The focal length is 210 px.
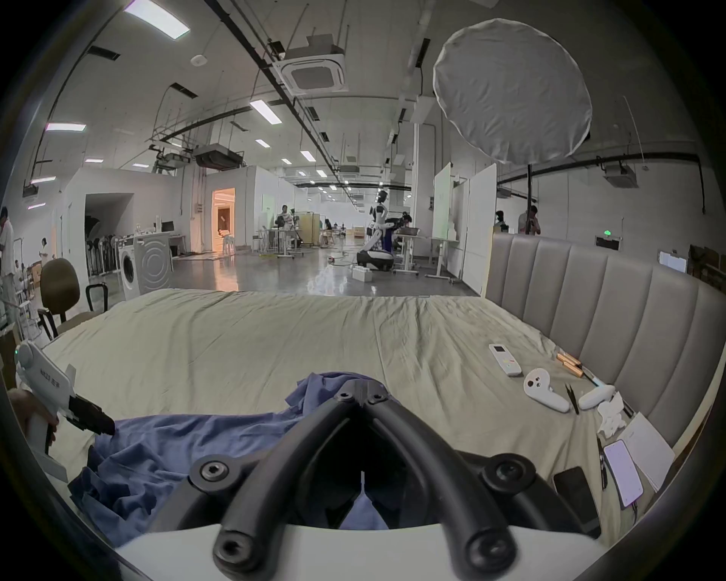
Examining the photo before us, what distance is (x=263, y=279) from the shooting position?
3368 mm

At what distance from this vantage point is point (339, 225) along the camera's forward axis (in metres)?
6.95

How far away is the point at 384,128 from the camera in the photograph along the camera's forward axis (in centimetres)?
584.7

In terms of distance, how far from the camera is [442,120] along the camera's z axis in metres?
4.79

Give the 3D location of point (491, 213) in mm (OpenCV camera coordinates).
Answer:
(1591, -957, 2256)

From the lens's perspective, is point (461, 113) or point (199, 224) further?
point (199, 224)

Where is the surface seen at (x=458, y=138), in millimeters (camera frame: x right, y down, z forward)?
(2969, -4753, 5177)

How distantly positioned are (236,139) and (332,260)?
563.8 cm

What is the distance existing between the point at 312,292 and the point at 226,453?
2562mm

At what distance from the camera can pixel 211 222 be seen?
6.08m

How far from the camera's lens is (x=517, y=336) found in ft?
1.96

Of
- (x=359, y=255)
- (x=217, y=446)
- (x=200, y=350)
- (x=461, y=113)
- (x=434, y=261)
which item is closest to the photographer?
(x=217, y=446)

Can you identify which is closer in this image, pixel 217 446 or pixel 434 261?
pixel 217 446

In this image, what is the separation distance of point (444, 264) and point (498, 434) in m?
4.41

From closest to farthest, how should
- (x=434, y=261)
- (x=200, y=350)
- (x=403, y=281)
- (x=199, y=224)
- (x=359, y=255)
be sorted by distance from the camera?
(x=200, y=350) < (x=403, y=281) < (x=359, y=255) < (x=434, y=261) < (x=199, y=224)

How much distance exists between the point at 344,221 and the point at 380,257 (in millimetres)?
3541

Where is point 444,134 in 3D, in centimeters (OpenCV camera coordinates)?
(238.7, -457.0, 491.7)

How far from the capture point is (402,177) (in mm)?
6696

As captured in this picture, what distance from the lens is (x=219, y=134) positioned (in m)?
4.59

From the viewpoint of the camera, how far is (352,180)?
7.07m

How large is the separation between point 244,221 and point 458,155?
719.4 cm

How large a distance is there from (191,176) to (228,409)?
27.734ft

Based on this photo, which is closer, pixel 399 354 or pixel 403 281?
pixel 399 354
